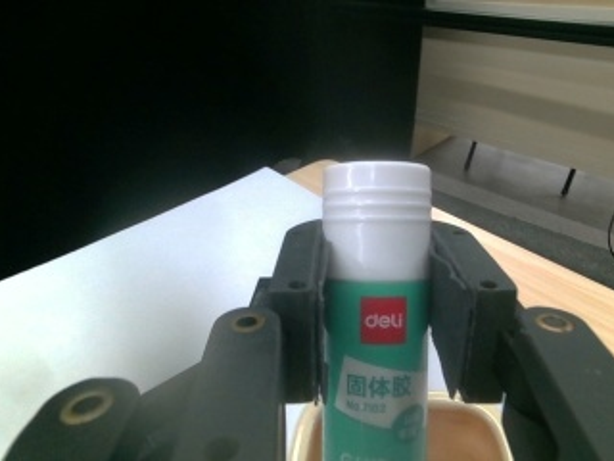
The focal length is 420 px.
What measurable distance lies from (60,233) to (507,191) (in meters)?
1.522

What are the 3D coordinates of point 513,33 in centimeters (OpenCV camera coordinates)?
(45.9, -43.8, 89.0)

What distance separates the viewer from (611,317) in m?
0.326

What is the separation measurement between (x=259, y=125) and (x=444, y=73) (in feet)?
2.823

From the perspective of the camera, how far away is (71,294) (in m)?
0.407

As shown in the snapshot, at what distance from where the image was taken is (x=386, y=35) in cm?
108.0

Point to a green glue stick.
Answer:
(377,317)

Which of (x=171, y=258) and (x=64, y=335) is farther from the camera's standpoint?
(x=171, y=258)

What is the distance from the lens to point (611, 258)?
4.116 feet

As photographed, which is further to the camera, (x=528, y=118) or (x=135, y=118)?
(x=528, y=118)

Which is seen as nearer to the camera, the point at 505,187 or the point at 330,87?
the point at 330,87

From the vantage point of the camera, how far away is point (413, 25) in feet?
3.654

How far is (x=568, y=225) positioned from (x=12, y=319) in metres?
1.566

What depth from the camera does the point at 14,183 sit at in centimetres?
71.9

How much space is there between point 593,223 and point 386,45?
3.208ft

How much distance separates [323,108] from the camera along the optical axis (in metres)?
1.049

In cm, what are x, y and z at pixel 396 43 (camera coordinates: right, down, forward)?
(24.2, -50.6, 110.8)

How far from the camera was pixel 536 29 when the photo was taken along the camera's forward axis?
0.850m
